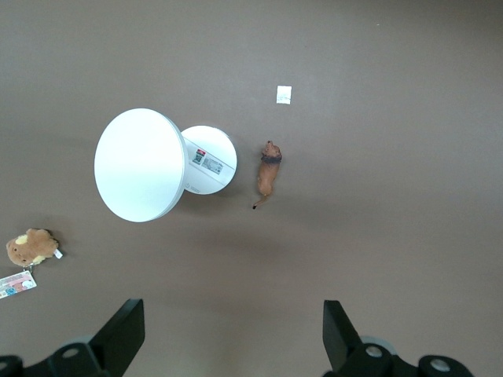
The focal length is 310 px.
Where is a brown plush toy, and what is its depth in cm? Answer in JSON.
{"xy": [34, 247], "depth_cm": 55.3}
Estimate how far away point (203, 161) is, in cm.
52.6
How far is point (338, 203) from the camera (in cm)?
56.5
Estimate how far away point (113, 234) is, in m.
0.58
